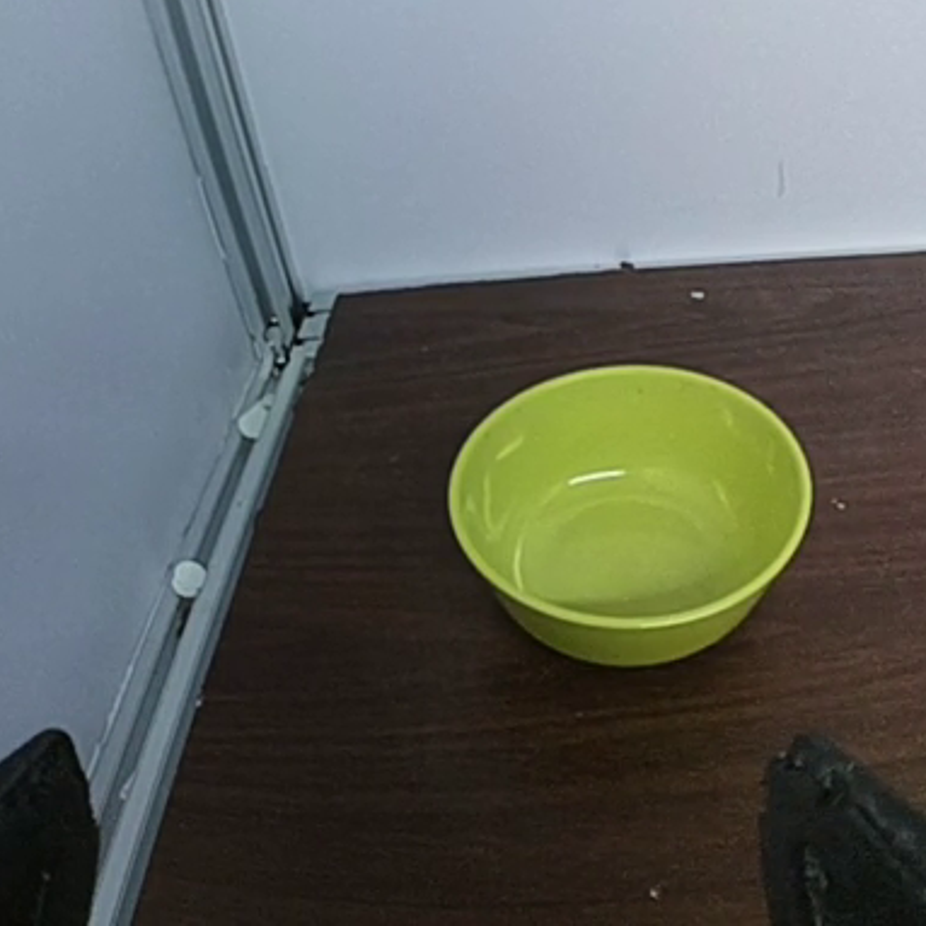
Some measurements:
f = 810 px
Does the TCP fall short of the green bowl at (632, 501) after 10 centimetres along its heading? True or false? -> True.
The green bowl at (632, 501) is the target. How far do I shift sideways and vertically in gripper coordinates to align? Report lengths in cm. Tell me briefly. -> You'd move 7.3 centimetres right and 7.3 centimetres down.
